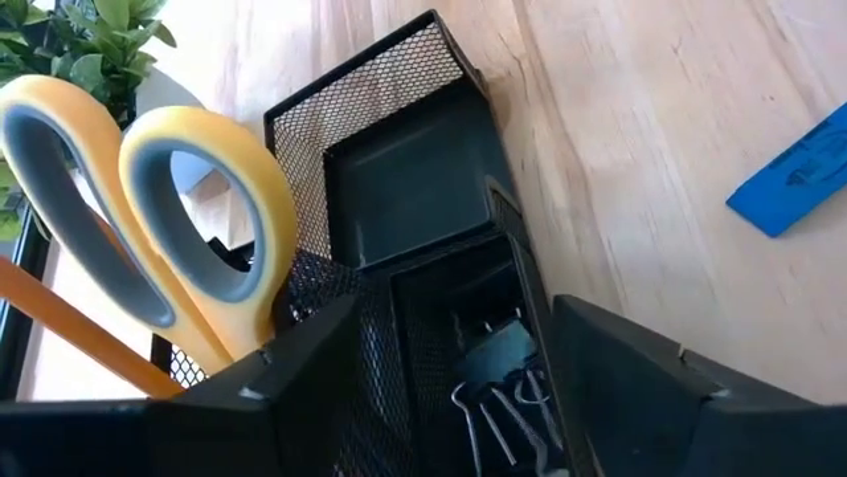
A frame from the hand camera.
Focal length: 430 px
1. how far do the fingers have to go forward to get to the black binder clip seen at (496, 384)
roughly 4.8 cm
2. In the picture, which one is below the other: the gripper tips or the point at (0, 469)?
the point at (0, 469)
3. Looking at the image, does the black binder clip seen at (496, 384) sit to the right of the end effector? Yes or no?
yes
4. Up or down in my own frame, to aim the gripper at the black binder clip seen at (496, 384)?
down
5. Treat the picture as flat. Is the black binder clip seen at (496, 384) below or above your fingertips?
below
